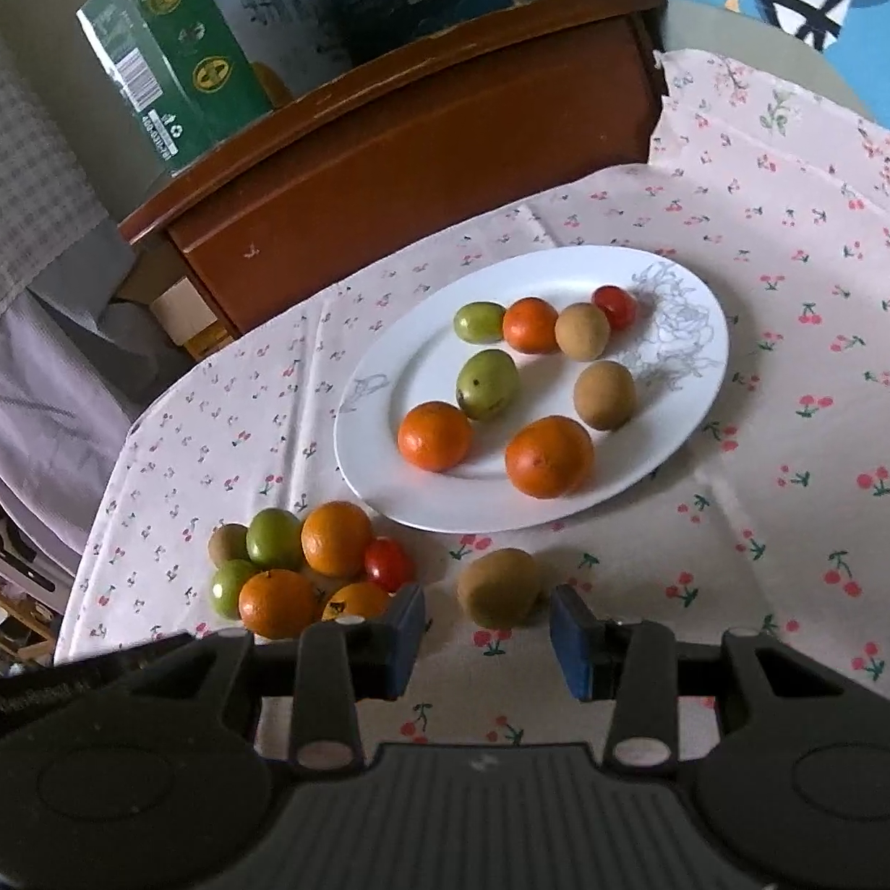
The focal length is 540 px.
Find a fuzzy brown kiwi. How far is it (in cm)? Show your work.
Position in the image: (499, 588)
Opposite edges: (472, 621), (531, 556)
Size in pixels = sqrt((531 - 472)^2 + (621 - 556)^2) = 88 px
Actual size ≈ 3.0 cm
Distance = focal length * actual size / size in pixels = 540 * 3.0 / 88 = 18.4 cm
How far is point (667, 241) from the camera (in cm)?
30.7
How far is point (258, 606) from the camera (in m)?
0.20
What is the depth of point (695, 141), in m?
0.33
